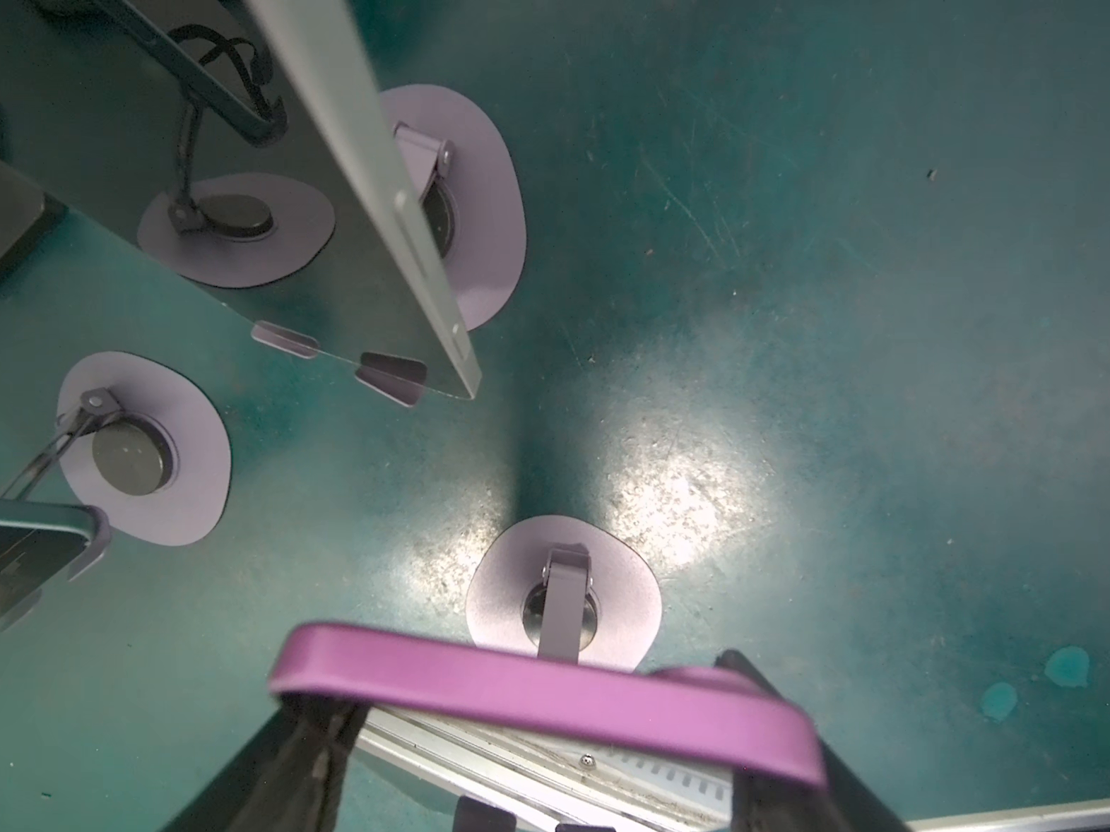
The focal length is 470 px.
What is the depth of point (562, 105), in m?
0.164
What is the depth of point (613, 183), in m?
0.168
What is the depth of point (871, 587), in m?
0.194
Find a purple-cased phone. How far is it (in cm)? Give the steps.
Location: (687, 713)
Edge pixels: (284, 645), (817, 737)
Apparent size = √((817 − 284)² + (737 − 645)²) = 541 px
Real size ≈ 6.4 cm
Depth = focal length × real size / apparent size = 470 × 6.4 / 541 = 5.6 cm
